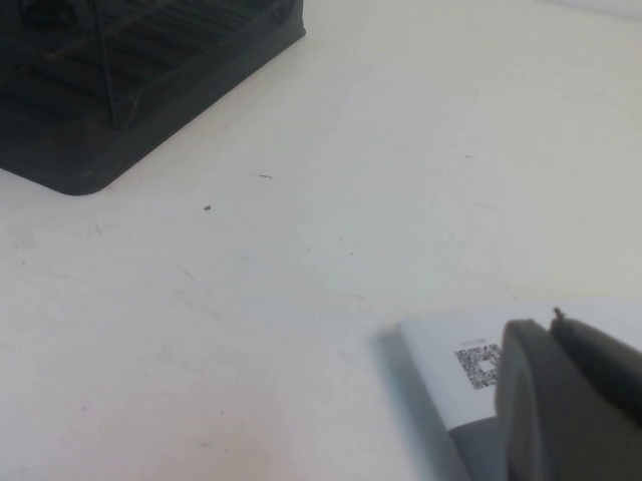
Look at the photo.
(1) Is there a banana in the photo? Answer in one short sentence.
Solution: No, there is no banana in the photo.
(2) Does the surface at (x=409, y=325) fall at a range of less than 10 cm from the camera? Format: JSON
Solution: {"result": false}
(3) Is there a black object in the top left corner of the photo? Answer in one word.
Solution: Yes
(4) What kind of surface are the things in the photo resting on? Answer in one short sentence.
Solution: They are resting on a pale, flat surface with some small marks on it.
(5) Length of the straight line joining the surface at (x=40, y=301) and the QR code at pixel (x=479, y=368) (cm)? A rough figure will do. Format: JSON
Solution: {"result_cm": 19}
